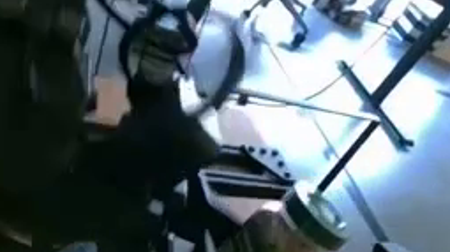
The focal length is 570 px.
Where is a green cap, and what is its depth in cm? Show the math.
Position in the image: (320, 221)
Endpoints: (290, 192), (342, 244)
Apparent size = sqrt((342 - 290)^2 + (244 - 192)^2) = 74 px
True size: about 4.1 cm
Distance from the camera = focal length * true size / apparent size = 570 * 4.1 / 74 = 31.6 cm
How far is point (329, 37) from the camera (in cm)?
368.2
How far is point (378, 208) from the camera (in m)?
2.407
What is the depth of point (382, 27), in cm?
409.2
